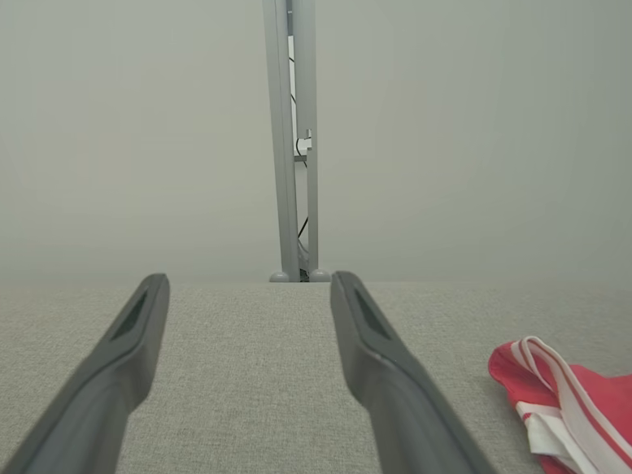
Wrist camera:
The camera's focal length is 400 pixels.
Q: Let me know the depth of the spot at pixel 269,71.
A: Roughly 64.5 cm.
Q: whats closer to the camera the spot at pixel 539,449 or the spot at pixel 185,224
A: The spot at pixel 539,449 is nearer the lens.
Q: What is the true 3D distance from the spot at pixel 185,224 to the spot at pixel 180,131?
A: My estimate is 17.1 cm.
